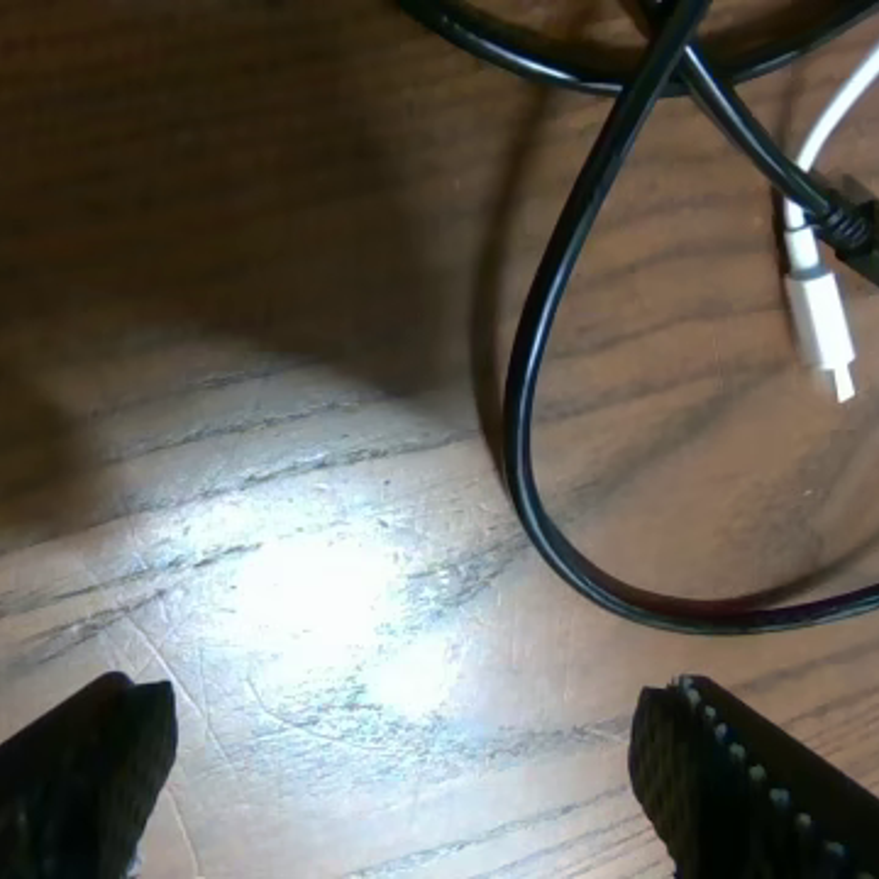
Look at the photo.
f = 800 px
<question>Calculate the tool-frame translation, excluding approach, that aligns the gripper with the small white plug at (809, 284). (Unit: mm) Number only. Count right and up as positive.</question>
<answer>[73, 35]</answer>
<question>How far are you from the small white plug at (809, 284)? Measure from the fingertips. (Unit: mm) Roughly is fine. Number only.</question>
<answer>107</answer>
